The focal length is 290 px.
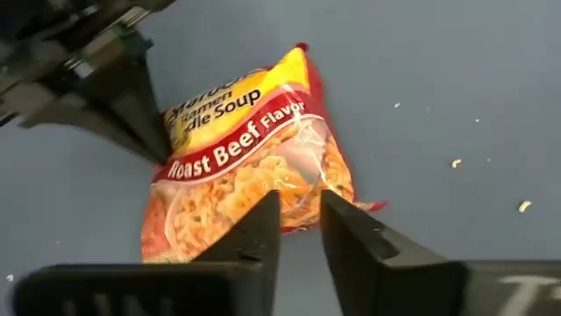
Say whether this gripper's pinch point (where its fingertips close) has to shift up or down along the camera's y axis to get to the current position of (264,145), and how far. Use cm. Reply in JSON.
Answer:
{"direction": "up", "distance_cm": 2.5}

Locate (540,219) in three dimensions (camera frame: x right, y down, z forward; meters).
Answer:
(0.125, 0.030, 0.134)

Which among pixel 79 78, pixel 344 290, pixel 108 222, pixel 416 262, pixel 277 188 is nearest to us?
pixel 416 262

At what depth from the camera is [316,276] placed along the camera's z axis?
0.16m

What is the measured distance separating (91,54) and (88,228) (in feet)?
0.46

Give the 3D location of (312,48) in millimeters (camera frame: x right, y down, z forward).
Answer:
(24, -75, 196)

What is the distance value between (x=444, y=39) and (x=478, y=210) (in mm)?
100

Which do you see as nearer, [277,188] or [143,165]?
[277,188]

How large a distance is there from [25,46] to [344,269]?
16.8cm

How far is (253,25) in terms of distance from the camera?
218mm

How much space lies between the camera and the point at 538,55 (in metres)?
0.15

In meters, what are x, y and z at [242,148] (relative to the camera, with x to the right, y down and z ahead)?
(-0.018, -0.004, 0.147)

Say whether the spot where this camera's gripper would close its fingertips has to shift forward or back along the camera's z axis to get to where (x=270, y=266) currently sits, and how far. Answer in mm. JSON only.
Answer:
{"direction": "back", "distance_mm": 38}

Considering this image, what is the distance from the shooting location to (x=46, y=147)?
258mm

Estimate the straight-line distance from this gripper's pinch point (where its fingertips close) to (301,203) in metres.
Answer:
0.02

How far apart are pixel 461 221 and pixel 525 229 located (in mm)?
27

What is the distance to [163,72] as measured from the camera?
0.772 feet

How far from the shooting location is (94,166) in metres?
0.23

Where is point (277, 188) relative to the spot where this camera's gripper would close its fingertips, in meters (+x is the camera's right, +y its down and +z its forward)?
(-0.011, -0.004, 0.025)

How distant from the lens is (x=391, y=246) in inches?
2.53

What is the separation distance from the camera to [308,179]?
5.25 inches

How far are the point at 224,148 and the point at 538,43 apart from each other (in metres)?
0.18

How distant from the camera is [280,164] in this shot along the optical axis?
138mm

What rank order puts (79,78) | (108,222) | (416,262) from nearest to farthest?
(416,262) < (79,78) < (108,222)

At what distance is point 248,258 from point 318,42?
0.17 m

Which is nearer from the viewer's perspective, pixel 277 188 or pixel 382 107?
pixel 277 188
